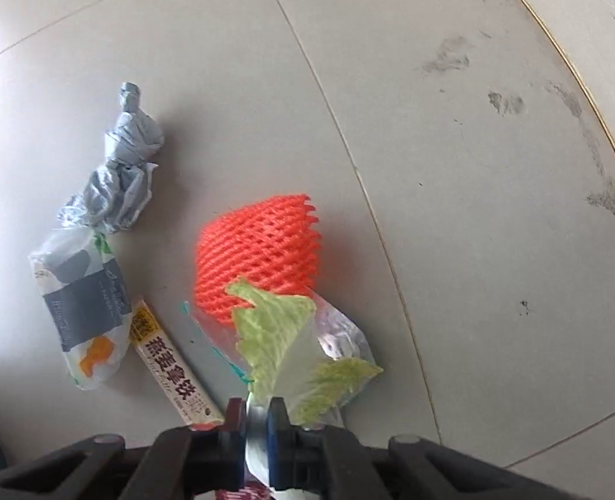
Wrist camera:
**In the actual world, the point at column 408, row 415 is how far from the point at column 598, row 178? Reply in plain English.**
Taking depth into account, the point at column 408, row 415 and the point at column 598, row 178 are 11.2 inches apart.

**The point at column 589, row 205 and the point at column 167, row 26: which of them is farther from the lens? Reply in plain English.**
Comparing the point at column 167, row 26 and the point at column 589, row 205, the more distant object is the point at column 167, row 26.

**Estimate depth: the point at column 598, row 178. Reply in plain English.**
The z-distance from the camera to the point at column 598, row 178 is 13.5 inches.

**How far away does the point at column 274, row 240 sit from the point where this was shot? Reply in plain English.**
From the lens, the point at column 274, row 240 is about 10.8 inches away.

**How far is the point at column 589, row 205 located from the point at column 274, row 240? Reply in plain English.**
The point at column 589, row 205 and the point at column 274, row 240 sit about 11.4 inches from each other.

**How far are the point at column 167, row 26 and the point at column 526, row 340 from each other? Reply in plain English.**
The point at column 167, row 26 and the point at column 526, row 340 are 17.7 inches apart.

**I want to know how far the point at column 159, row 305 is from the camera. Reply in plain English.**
Measured from the camera, the point at column 159, row 305 is 12.9 inches away.

